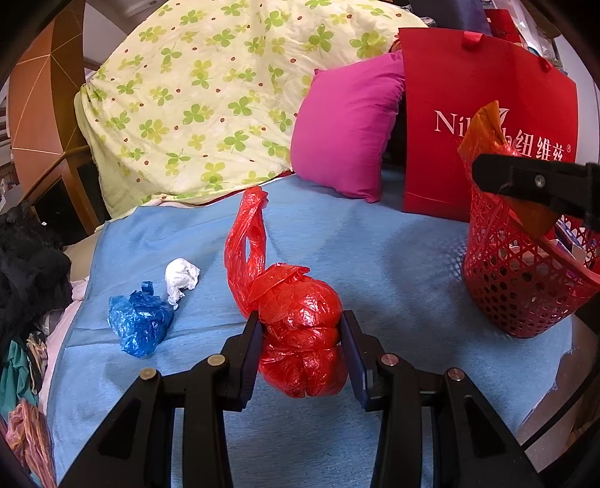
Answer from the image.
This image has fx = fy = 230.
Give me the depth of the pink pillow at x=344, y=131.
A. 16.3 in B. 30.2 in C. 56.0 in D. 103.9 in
A
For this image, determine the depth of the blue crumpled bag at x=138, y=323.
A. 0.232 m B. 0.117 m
A
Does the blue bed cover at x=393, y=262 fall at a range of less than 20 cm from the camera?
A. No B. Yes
A
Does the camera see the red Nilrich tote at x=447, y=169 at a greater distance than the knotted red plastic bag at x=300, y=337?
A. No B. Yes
B
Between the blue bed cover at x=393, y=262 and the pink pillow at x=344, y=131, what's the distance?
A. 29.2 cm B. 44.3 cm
A
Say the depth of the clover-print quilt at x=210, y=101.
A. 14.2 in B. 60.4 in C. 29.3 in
C
